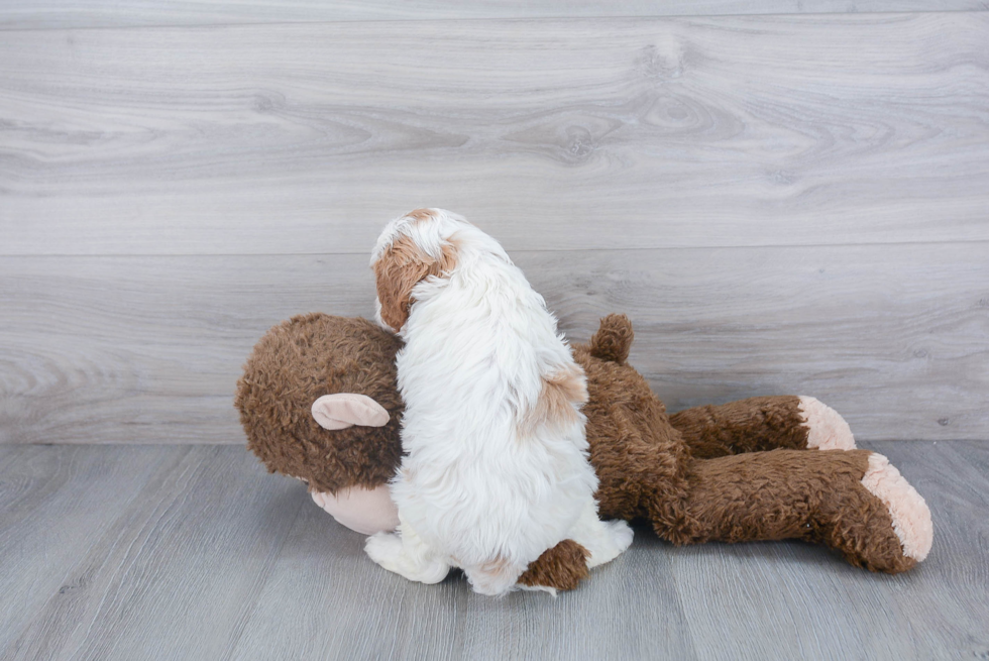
<question>How much distance separates the camera from the stuffed animal at (629, 440)? Give it in cm.</question>
<answer>approx. 69.2 centimetres</answer>
<question>Please report the distance between the lens and the spot at pixel (143, 155). Give it in cm.</question>
<answer>approx. 79.6 centimetres</answer>
<question>In this picture, how far from the camera is the spot at pixel (728, 82)? Give it in cm.</question>
<answer>approx. 75.8 centimetres</answer>
<question>What depth would a depth sensor at the camera report for the spot at pixel (571, 562)? Give it in cm.</question>
<answer>approx. 65.1 centimetres</answer>
